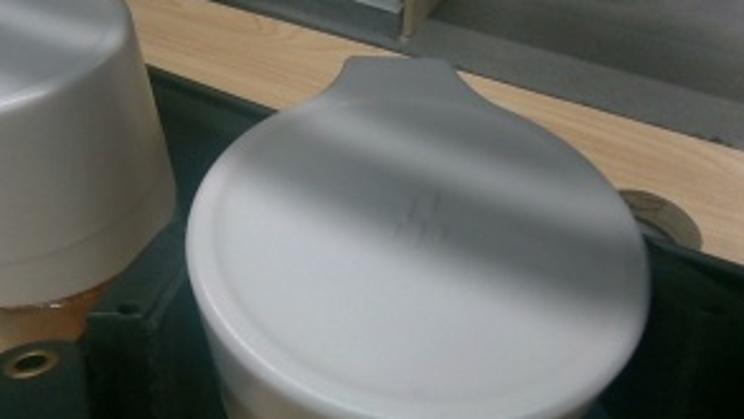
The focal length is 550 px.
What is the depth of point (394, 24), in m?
1.596
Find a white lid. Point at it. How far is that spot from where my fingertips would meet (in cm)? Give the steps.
Where the fingertips would meet: pixel (385, 256), depth ~ 11.2 cm
White lid: pixel (415, 247), depth ~ 6.7 cm
Ahead = object depth - fingertip depth = 6.7 - 11.2 = -4.5 cm
Right of the fingertips ~ 0.0 cm
Down from the fingertips ~ -0.4 cm
Total distance = sqrt(ahead**2 + right**2 + down**2) = sqrt((-4.5)**2 + 0.0**2 + (-0.4)**2) = 4.5 cm
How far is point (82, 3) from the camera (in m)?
0.115
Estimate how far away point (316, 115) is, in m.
0.084
